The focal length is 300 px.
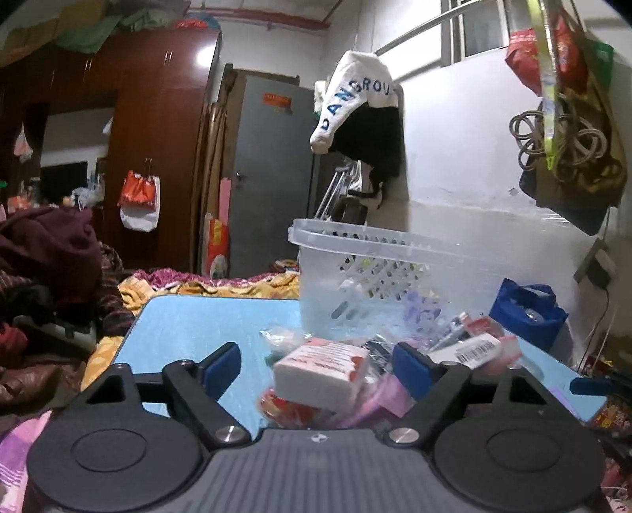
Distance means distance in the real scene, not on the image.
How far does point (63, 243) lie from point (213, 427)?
2.974 ft

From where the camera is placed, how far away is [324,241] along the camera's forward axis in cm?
28.1

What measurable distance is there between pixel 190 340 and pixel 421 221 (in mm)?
1200

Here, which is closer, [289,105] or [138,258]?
[138,258]

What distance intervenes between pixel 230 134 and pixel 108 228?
1391 mm

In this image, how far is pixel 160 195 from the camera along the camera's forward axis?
6.689 ft

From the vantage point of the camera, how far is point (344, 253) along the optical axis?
281 mm

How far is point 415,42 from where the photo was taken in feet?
3.742

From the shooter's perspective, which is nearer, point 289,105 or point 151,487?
point 151,487

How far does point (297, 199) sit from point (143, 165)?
1.467m

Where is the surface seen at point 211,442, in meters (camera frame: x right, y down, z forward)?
(-0.025, 0.039, 0.059)

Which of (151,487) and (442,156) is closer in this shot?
(151,487)

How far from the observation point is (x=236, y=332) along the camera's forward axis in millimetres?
334

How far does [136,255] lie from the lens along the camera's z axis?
82.17 inches

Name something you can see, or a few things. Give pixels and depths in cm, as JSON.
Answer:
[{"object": "basket", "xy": [379, 276], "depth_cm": 30.0}]

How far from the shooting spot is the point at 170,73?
5.654ft

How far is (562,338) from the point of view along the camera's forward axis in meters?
0.604

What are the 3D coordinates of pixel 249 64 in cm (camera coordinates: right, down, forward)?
(-66.1, -217.9, 233.1)
